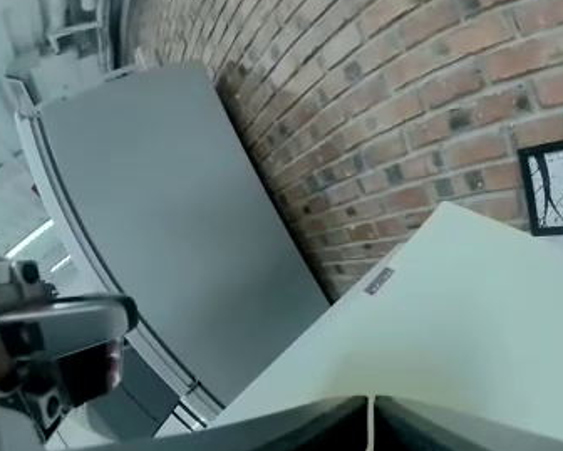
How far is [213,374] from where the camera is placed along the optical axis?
668 millimetres

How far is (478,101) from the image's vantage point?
1.059ft

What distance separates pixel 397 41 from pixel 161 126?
63.2 cm

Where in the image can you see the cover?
(513,334)

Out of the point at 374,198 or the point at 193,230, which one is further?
the point at 193,230

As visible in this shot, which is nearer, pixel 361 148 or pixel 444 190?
pixel 444 190

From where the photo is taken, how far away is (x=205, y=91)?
0.81 meters

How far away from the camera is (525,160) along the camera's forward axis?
0.28 metres

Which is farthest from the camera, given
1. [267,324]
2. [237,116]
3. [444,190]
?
[237,116]

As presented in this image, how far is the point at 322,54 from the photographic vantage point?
540 mm

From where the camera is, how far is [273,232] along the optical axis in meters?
0.85

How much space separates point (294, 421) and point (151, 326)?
68.3 centimetres

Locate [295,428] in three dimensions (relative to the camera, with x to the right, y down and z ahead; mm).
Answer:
(0, 62, 66)

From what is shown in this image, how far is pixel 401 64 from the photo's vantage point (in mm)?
409

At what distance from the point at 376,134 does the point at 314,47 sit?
0.828 ft

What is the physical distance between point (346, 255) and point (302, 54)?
57.6 centimetres

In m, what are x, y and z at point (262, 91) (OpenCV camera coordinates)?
(-0.073, -0.393, 0.759)

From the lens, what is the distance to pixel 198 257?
728mm
